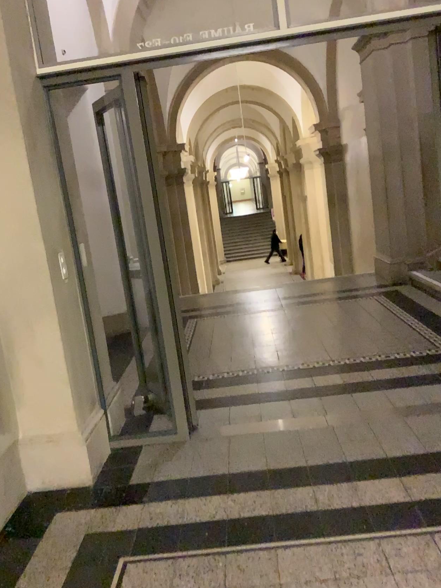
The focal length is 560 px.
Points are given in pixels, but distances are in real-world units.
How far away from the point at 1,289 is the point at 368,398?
2343mm

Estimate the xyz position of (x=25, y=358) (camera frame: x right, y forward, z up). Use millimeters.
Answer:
(-1009, 2913, -336)

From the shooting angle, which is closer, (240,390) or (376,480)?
(376,480)

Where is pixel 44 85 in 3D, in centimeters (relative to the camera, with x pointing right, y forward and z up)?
(-94, 295, 111)

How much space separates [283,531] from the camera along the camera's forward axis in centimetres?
239

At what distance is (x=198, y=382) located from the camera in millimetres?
4391

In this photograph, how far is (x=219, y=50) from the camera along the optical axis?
2.98 m

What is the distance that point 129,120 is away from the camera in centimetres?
312

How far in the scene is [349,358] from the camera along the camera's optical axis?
455 cm

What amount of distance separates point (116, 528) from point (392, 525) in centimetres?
120

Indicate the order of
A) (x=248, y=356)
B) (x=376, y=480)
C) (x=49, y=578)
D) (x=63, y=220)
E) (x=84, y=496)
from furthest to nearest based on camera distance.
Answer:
(x=248, y=356) → (x=63, y=220) → (x=84, y=496) → (x=376, y=480) → (x=49, y=578)

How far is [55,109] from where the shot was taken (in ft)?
10.1

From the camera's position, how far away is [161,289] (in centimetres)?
348

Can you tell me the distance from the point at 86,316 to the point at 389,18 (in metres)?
2.31

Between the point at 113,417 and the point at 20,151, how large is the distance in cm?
167

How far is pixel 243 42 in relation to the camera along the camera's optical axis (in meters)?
2.97

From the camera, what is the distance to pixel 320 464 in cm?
289

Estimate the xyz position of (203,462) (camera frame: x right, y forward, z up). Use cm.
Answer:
(-9, 308, -91)

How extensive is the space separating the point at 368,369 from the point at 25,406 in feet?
8.19

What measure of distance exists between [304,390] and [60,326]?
6.07 feet

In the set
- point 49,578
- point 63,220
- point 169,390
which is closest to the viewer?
point 49,578

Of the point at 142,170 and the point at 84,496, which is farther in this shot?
the point at 142,170

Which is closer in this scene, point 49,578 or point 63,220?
point 49,578
